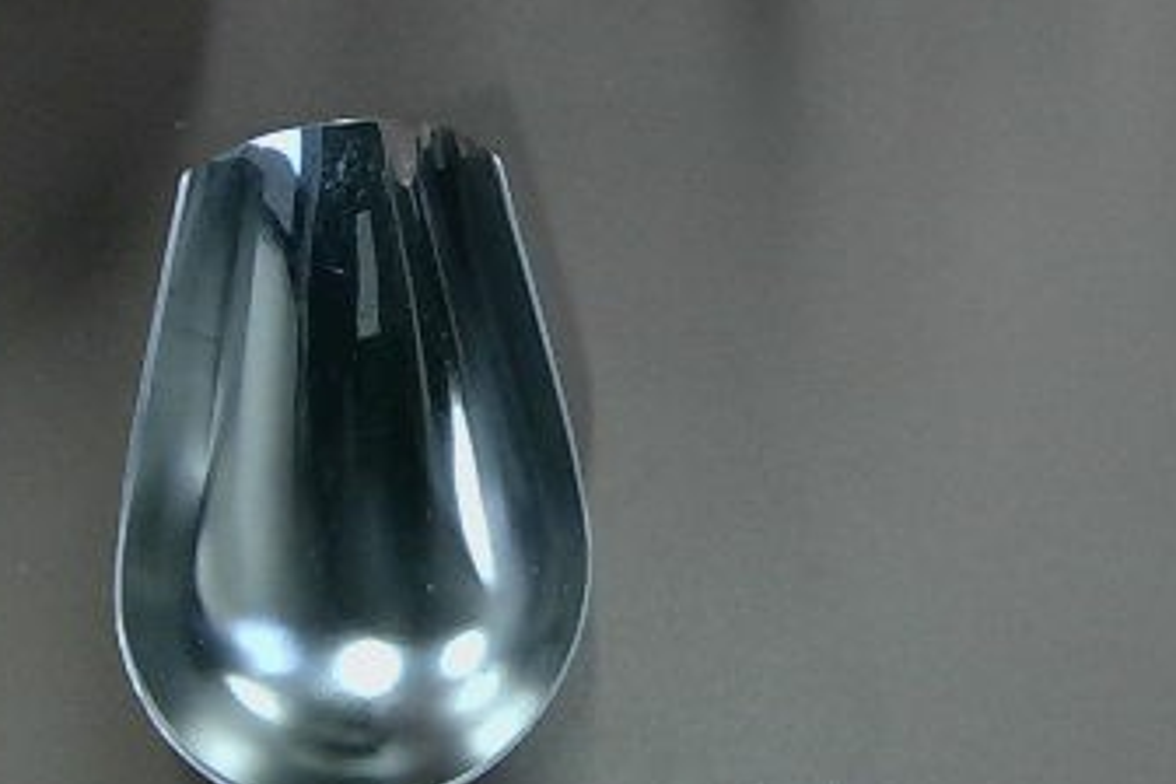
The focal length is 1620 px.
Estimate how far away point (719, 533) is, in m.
0.379
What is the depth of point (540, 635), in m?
0.346
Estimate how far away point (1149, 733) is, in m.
0.380
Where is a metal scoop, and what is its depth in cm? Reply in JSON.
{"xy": [355, 509], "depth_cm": 35.0}
